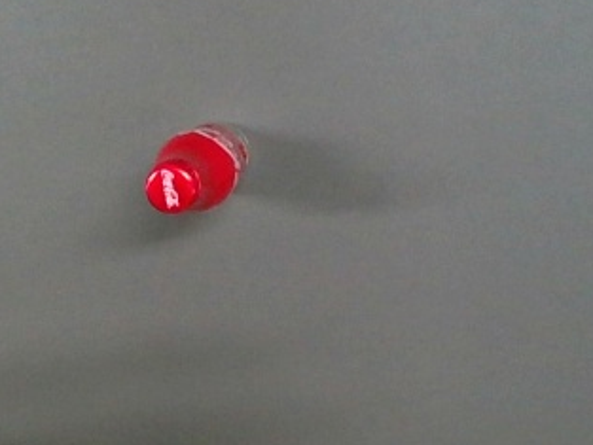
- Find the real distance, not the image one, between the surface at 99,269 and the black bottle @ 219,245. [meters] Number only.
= Not found.
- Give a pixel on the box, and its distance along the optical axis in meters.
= Can't see any box.
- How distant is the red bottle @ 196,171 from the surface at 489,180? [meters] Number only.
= 0.270
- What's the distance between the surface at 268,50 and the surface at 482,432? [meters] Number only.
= 0.364
